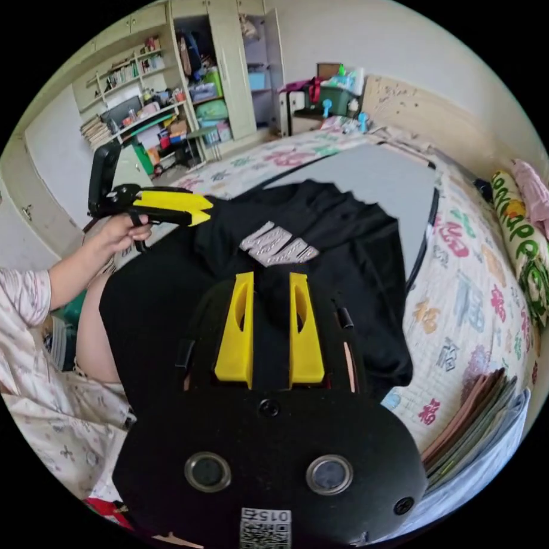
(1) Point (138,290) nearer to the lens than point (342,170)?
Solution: yes
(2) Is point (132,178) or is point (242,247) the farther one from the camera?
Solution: point (132,178)
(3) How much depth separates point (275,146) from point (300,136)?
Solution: 120 mm
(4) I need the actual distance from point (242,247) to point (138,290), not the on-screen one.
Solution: 243 mm
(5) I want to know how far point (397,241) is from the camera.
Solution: 307 mm
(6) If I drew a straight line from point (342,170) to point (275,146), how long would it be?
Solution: 417 mm
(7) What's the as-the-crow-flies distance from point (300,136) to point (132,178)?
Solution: 1975 mm
